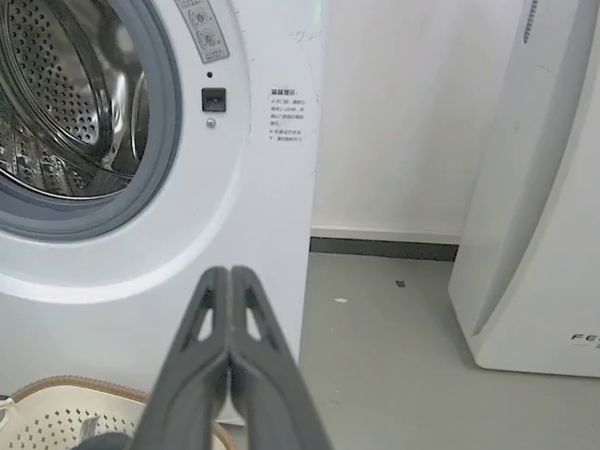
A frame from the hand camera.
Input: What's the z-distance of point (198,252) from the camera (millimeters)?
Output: About 491 mm.
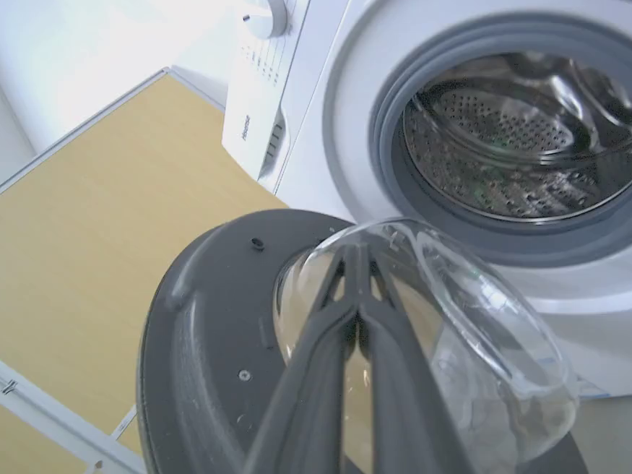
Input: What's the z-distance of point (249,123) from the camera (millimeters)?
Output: About 579 mm.
